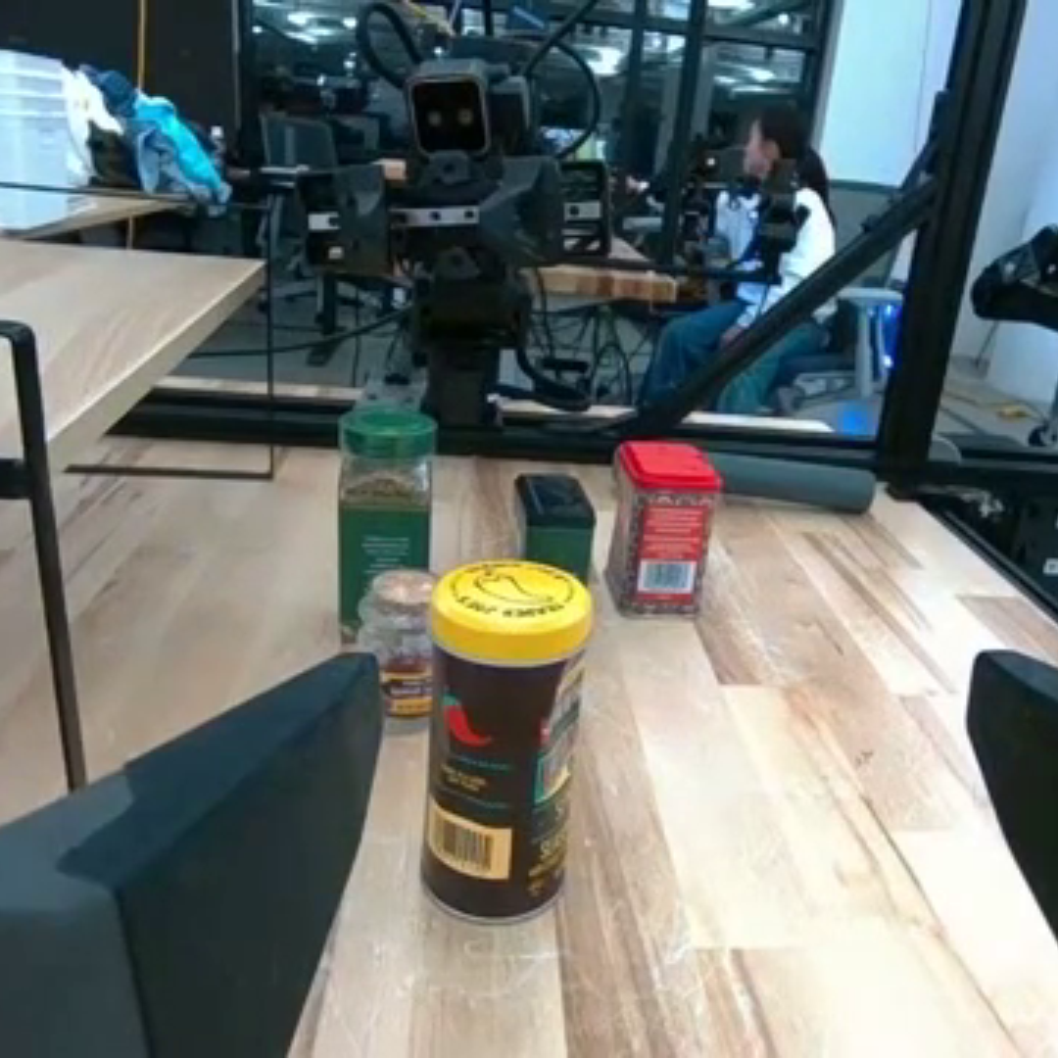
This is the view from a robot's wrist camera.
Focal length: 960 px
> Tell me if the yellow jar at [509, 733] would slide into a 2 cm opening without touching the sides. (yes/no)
No.
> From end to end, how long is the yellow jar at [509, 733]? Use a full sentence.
Measured end to end, the yellow jar at [509, 733] is approximately 11.7 cm.
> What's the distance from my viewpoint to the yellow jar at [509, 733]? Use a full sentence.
Looking through the camera, the yellow jar at [509, 733] is about 28.3 cm away.
